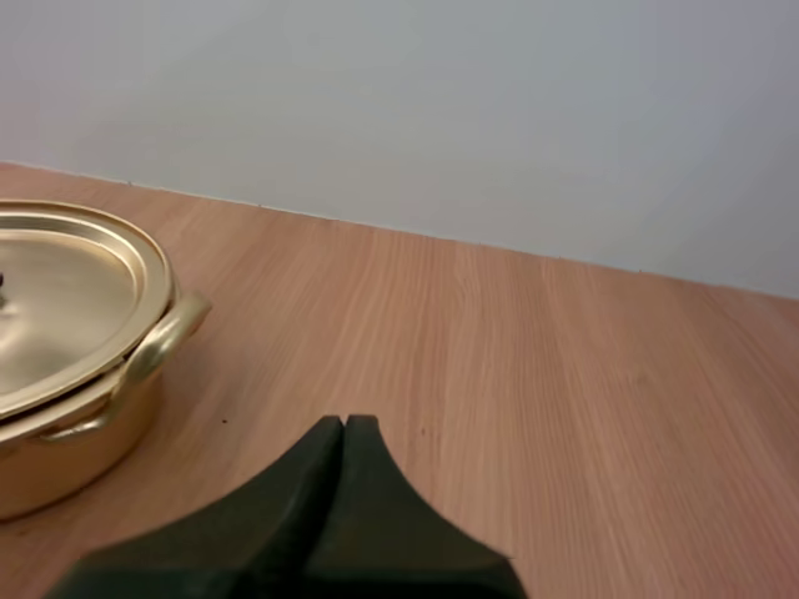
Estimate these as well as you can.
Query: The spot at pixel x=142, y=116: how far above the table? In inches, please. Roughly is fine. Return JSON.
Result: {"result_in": 3}
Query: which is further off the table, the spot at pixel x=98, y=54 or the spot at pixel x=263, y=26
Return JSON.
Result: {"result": "spot at pixel x=263, y=26"}
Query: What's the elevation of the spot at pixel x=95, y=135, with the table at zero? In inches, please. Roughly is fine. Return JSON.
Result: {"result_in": 2}
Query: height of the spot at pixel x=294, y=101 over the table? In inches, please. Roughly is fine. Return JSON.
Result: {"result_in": 4}
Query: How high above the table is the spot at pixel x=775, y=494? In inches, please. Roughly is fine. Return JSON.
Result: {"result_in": 0}
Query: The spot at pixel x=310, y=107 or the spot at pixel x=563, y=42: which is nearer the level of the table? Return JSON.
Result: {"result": "spot at pixel x=310, y=107"}
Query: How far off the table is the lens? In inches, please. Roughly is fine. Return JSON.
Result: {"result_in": 9}
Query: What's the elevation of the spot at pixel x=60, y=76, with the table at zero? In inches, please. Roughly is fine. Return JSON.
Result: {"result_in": 4}
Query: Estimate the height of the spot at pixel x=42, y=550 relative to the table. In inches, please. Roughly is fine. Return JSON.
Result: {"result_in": 0}
